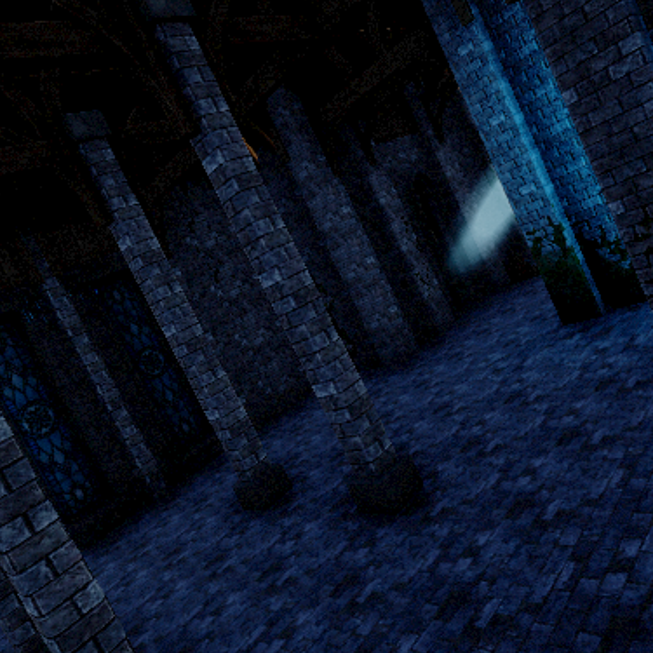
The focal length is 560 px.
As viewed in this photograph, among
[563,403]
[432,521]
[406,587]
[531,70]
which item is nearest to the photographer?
[406,587]

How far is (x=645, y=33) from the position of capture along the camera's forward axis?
6.73 meters

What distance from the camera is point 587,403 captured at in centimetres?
786

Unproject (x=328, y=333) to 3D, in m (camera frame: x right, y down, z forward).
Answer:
(0.02, 0.09, 7.33)

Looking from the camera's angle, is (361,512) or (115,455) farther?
(115,455)

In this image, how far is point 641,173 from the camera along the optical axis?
701cm

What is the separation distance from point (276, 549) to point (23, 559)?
159 inches

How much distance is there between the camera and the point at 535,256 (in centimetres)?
1164

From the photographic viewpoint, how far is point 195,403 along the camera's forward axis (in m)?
14.9

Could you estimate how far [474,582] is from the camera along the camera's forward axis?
209 inches

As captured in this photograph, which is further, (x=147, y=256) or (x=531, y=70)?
(x=531, y=70)

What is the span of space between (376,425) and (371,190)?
32.7ft

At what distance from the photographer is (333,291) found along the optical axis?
53.2 feet

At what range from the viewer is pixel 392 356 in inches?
602

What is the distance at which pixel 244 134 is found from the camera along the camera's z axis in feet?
51.4

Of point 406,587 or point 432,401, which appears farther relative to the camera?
point 432,401

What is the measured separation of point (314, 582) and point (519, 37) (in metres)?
10.0

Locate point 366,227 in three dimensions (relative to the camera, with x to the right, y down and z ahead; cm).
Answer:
(112, -280, 1578)

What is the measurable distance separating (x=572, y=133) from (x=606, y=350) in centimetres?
419

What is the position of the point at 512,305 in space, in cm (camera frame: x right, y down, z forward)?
(525, -59, 1585)

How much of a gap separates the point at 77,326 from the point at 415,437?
8264 millimetres

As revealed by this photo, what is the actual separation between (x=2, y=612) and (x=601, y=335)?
10296 millimetres

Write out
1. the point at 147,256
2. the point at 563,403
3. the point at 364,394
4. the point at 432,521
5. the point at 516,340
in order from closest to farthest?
the point at 432,521 → the point at 364,394 → the point at 563,403 → the point at 147,256 → the point at 516,340
